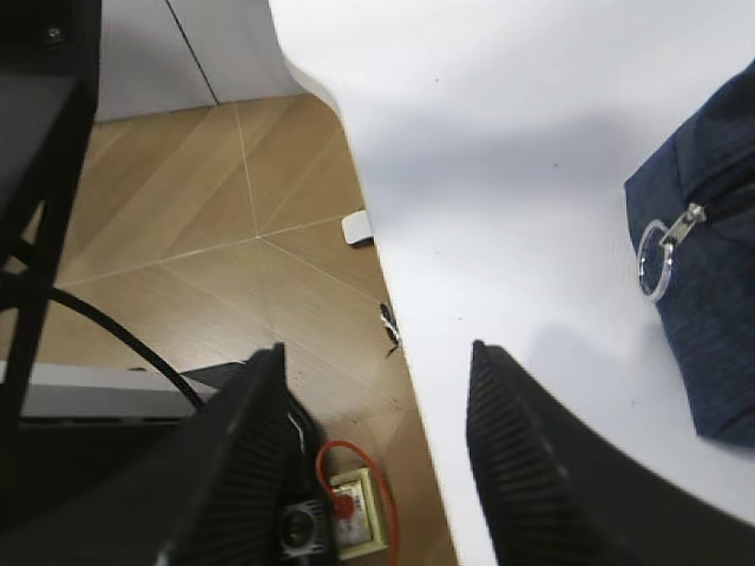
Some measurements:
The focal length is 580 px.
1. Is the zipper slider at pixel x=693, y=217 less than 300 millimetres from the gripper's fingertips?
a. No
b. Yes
b
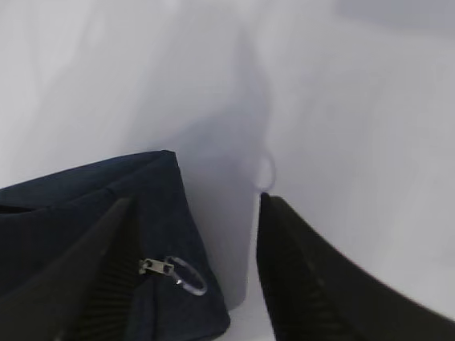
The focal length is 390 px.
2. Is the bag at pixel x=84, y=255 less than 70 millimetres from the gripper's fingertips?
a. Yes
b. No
a
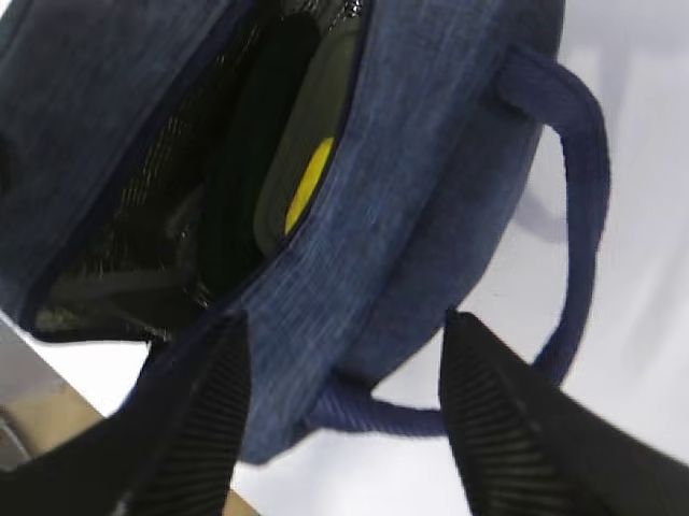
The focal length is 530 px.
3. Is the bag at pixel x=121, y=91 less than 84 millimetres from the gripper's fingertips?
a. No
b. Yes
a
